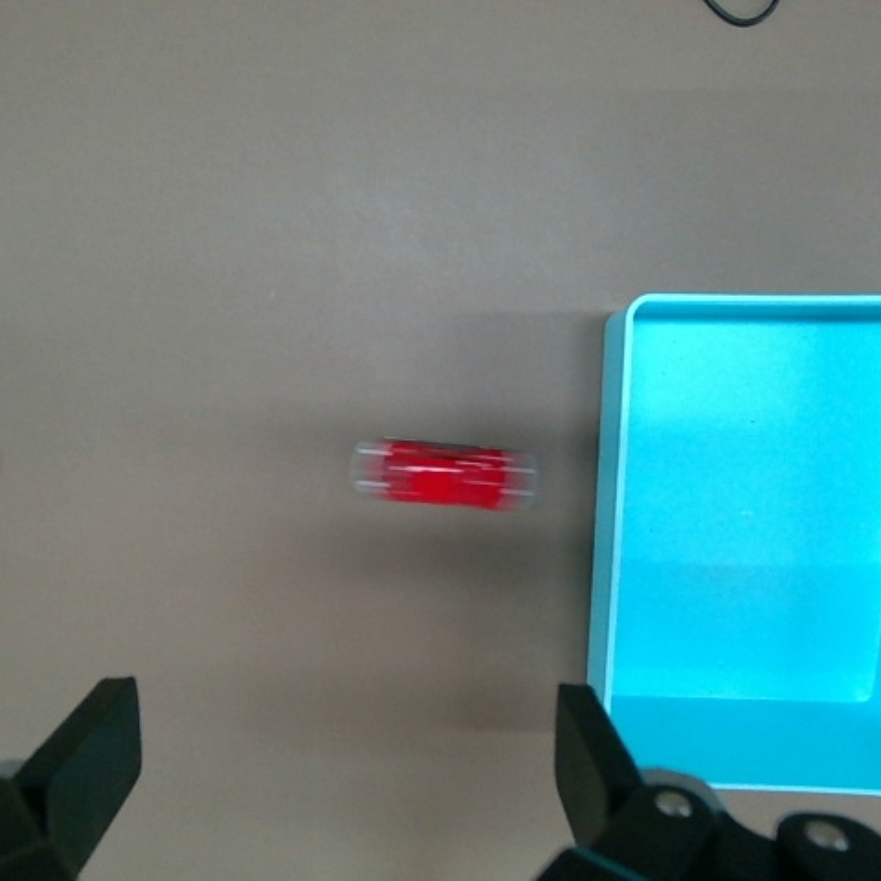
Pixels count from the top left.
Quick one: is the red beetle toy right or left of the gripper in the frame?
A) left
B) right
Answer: B
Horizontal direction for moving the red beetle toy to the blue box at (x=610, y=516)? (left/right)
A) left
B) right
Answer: B
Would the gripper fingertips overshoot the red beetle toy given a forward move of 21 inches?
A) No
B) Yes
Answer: B
